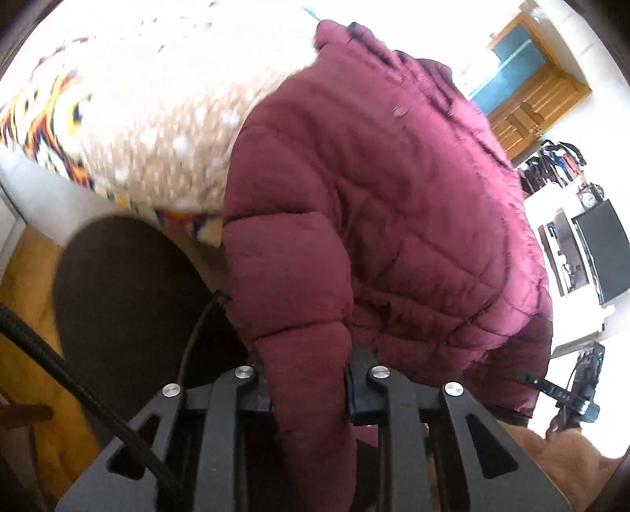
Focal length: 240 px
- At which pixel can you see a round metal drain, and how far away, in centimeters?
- I can't tell, because I don't see any round metal drain.
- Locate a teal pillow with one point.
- I can't spot any teal pillow.
